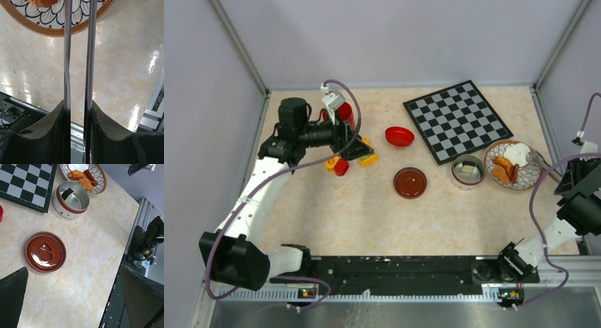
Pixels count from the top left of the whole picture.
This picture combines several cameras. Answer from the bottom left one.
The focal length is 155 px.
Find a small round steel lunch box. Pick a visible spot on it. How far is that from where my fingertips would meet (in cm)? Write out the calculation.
Where the fingertips would meet: at (74, 269), depth ≈ 14.9 cm
Small round steel lunch box: at (65, 210), depth ≈ 47.6 cm
Forward = object depth - fingertip depth = 47.6 - 14.9 = 32.7 cm
Right of the fingertips ≈ -2.8 cm
Down from the fingertips ≈ -14.1 cm
Distance = √(forward² + right² + down²) = √(32.7² + (-2.8)² + (-14.1)²) = 35.7 cm
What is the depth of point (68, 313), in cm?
41.2
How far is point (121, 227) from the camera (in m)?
0.634
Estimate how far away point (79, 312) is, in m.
0.427
